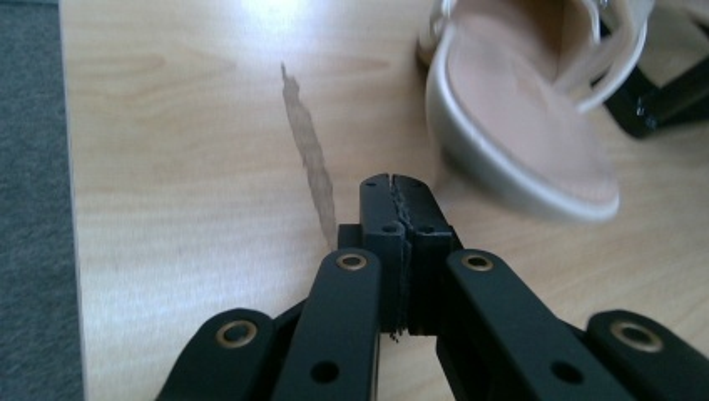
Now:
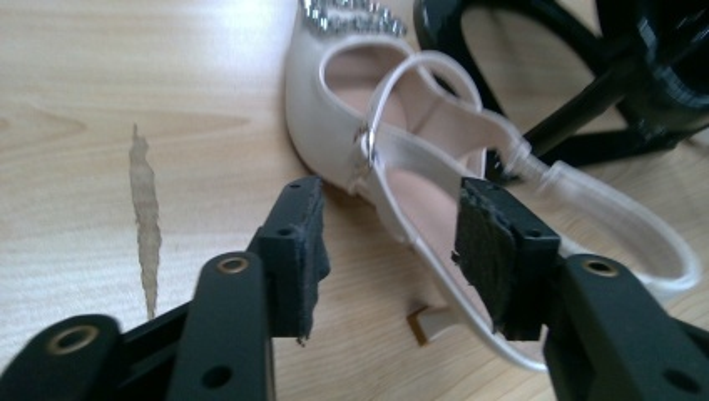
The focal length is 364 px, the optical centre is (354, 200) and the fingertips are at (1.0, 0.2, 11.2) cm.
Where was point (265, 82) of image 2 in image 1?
[396, 25]
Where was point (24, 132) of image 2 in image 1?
[180, 70]
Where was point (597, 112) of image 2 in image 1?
out of view
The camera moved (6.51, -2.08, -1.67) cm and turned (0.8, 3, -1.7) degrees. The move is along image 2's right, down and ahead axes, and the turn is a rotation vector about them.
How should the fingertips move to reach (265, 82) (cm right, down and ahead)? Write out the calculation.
In image 1: (396, 25)
Lens distortion: small
Corrected for the turn = (396, 25) rotated by (-0.8, -3, 1.7) degrees = (382, 33)
Shift in x = 382 - 265 = 117 px
Pixels from centre = 382 - 354 = 28 px
Depth = (focal length * move right - pixels from centre * move ahead) / shift = (364 * 6.51 - 28 * (-1.67)) / 117 = (2369.64 - (-46.76)) / 117 = 2416.4 / 117 = 20.7 cm
Right of the camera = (x - centre x) * depth / focal length = (265 - 354) * 20.7 / 364 = -5.1 cm
Down from the camera = (y - centre y) * depth / focal length = (82 - 200) * 20.7 / 364 = -6.7 cm
From the fingertips = (right, down, depth) - fingertips = (-5.1, -6.7, 20.7) - (1.0, 0.2, 11.2) = (-6.1, -6.9, 9.5) cm
Would closing now pinch that exact spot? no
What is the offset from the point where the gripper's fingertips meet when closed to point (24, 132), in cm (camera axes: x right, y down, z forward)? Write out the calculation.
In image 1: (180, 70)
Lens distortion: small
Corrected for the turn = (180, 70) rotated by (-0.8, -3, 1.7) degrees = (161, 67)
Shift in x = 161 - 24 = 137 px
Pixels from centre = 161 - 354 = -193 px
Depth = (focal length * move right - pixels from centre * move ahead) / shift = (364 * 6.51 - (-193) * (-1.67)) / 137 = (2369.64 - 322.31) / 137 = 2047.33 / 137 = 14.9 cm
Right of the camera ≈ -13.7 cm
Down from the camera ≈ -2.8 cm
From the fingertips = (right, down, depth) - fingertips = (-13.7, -2.8, 14.9) - (1.0, 0.2, 11.2) = (-14.7, -3.0, 3.7) cm
Would closing now pinch that exact spot? no
